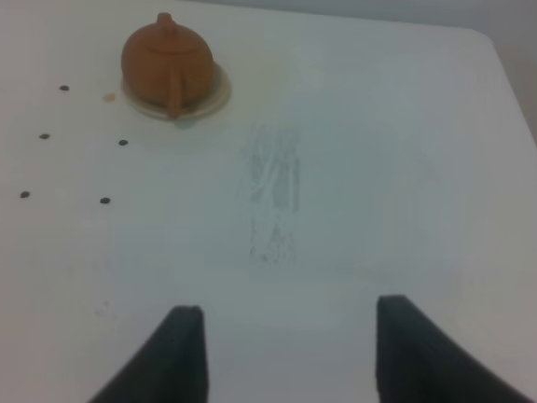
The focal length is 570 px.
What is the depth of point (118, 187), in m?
0.475
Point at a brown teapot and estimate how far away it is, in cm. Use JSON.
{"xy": [167, 62], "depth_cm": 52.7}
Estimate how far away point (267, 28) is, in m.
0.697
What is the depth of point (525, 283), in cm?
44.2
